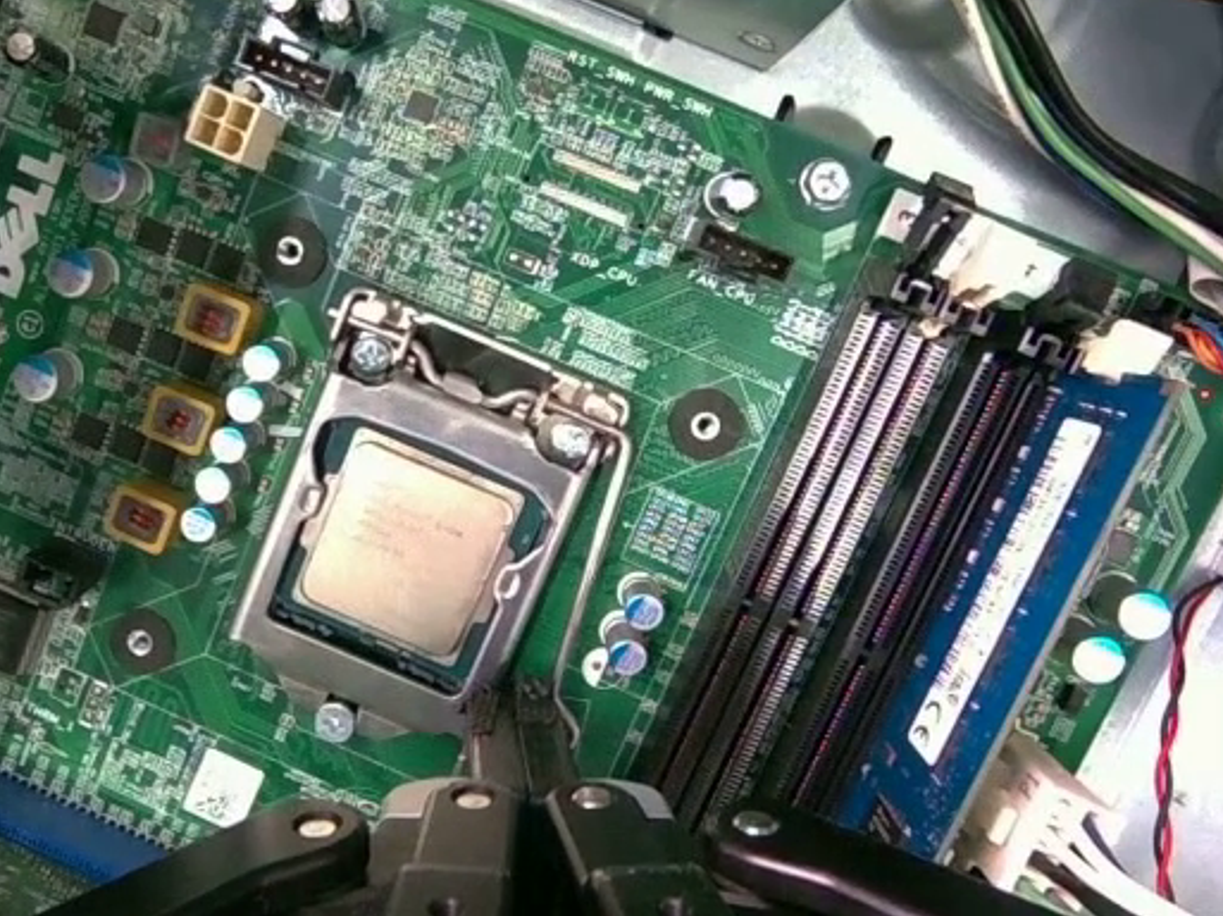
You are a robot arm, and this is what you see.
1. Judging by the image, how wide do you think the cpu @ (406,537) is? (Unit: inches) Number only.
1.2
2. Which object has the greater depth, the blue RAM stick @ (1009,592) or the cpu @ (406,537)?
cpu
